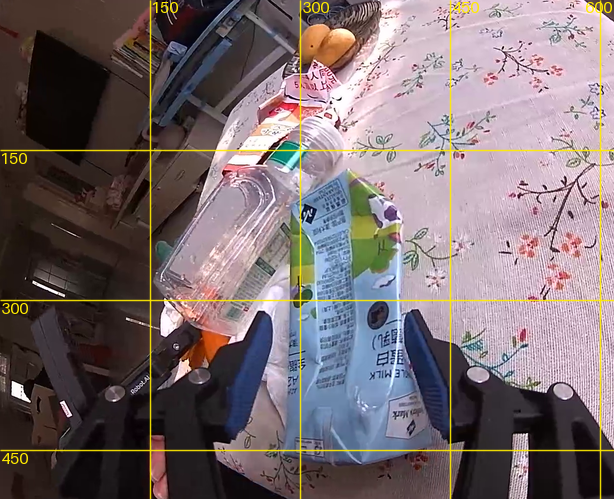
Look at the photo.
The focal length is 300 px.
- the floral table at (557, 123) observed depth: 10 cm
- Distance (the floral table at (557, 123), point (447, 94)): 8 cm
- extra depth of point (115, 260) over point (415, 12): 354 cm
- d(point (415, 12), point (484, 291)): 29 cm
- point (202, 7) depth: 74 cm
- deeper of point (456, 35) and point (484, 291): point (456, 35)
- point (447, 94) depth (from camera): 16 cm
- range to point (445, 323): 12 cm
